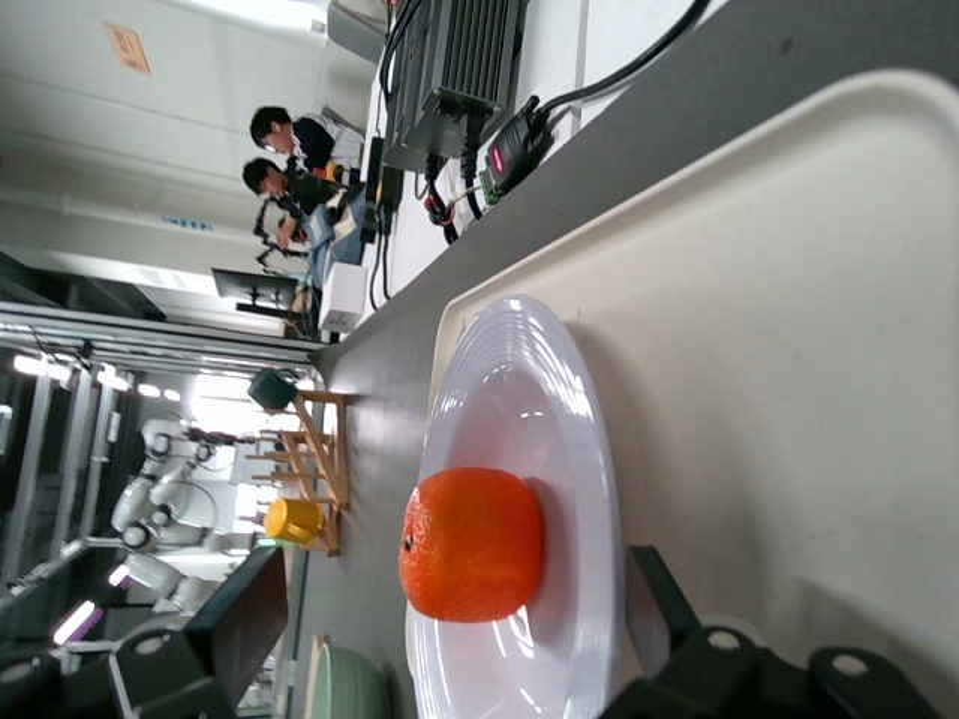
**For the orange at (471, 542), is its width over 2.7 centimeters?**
yes

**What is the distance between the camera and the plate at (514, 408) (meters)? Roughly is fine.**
0.30 meters

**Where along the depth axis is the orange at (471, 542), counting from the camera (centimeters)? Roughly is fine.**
24 centimeters

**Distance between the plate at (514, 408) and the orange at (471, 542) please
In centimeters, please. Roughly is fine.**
8 centimeters

